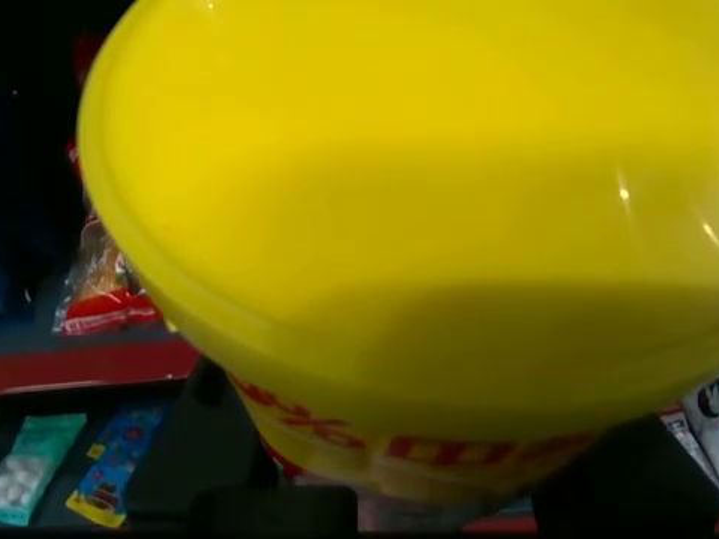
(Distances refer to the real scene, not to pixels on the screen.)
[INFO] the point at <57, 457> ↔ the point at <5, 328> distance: 17 in.
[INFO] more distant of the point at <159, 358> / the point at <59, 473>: The point at <59, 473>.
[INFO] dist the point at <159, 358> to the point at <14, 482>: 23 in.
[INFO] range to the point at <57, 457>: 32 in.
